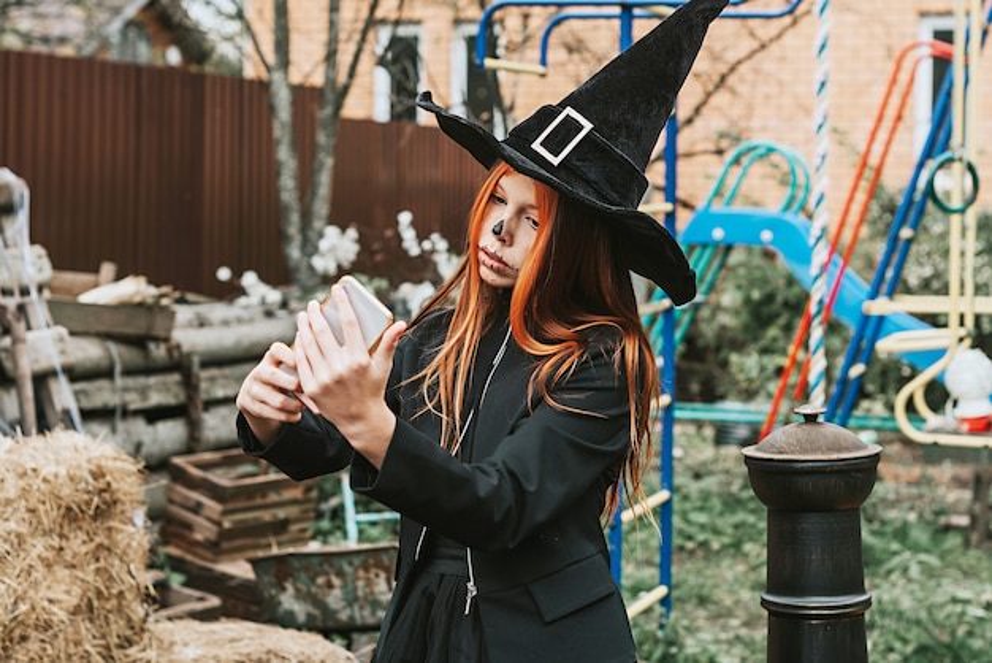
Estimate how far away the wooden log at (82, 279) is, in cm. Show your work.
Endpoints: (48, 286), (117, 273)
Real size ≈ 33.7 cm
Apparent size = √((117 − 48)² + (286 − 273)²) = 70 px
Focal length ≈ 1530 px
Depth = focal length × real size / apparent size = 1530 × 33.7 / 70 = 736.6 cm
